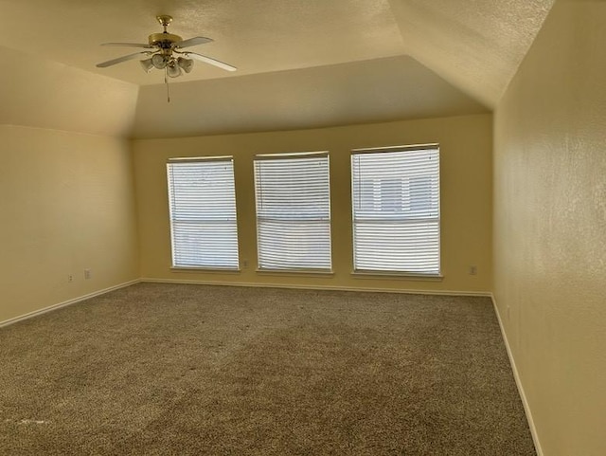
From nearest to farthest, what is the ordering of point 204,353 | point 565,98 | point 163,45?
point 565,98, point 163,45, point 204,353

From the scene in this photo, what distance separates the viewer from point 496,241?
4535 mm

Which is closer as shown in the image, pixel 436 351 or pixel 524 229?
pixel 524 229

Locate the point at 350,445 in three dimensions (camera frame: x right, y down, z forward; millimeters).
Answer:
(270, 1225, 2383)

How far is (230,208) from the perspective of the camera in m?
6.42

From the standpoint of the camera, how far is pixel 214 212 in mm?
6531

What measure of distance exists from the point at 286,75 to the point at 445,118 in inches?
81.3

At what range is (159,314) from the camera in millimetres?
5039

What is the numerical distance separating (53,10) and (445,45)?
280cm

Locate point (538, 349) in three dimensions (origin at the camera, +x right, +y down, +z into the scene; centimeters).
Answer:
(125, 64, 224)

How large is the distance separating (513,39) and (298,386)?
2.62 metres

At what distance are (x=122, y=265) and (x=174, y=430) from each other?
4.49 metres

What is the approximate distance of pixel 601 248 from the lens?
1230 mm

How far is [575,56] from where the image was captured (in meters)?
1.50

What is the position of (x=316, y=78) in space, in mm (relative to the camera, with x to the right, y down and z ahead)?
(155, -1688, 4758)

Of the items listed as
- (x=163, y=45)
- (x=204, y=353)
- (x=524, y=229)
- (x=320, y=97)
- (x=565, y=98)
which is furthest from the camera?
(x=320, y=97)

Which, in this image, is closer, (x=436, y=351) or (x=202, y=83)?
(x=436, y=351)

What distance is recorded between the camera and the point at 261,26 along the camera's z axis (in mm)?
3309

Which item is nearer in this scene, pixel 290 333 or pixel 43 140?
pixel 290 333

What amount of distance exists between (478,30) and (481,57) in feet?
1.96

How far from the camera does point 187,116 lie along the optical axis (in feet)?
19.1

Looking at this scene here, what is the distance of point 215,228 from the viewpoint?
655 cm

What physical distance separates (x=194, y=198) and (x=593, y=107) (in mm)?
5898
